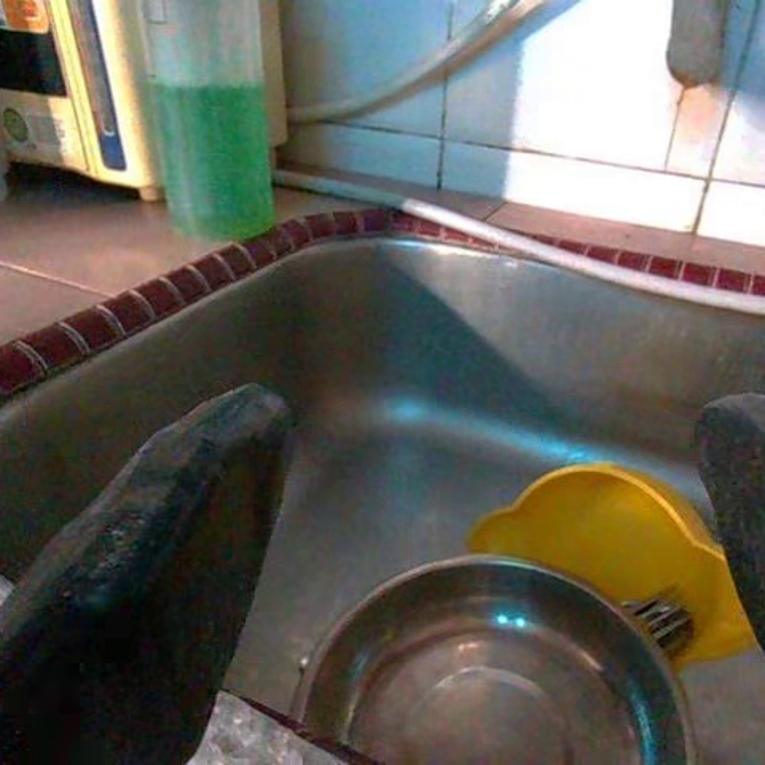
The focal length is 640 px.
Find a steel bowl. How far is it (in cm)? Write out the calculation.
Position in the image: (485, 660)
Endpoints: (309, 660), (666, 660)
Size in the image = 666 − 309 = 357 px
Physical size ≈ 16.6 cm
Depth = focal length × physical size ÷ size in the image = 640 × 16.6 ÷ 357 = 29.8 cm
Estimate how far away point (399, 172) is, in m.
0.510
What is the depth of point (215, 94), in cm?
33.4
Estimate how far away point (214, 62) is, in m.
0.326
